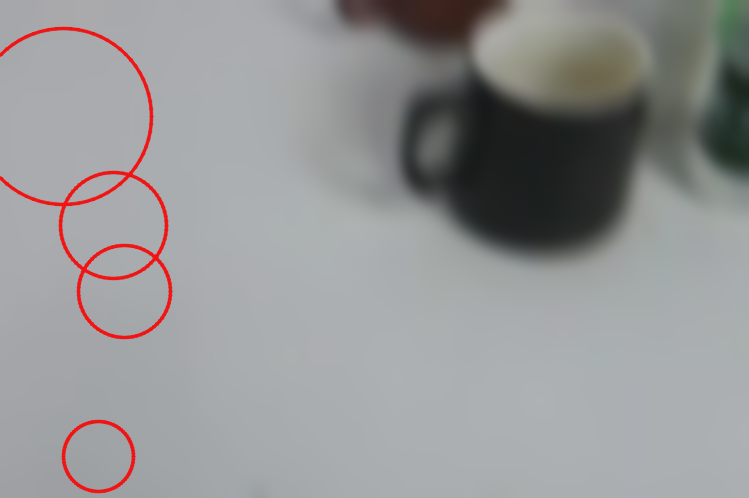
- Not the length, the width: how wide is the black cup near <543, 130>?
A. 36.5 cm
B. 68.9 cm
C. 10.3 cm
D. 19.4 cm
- C
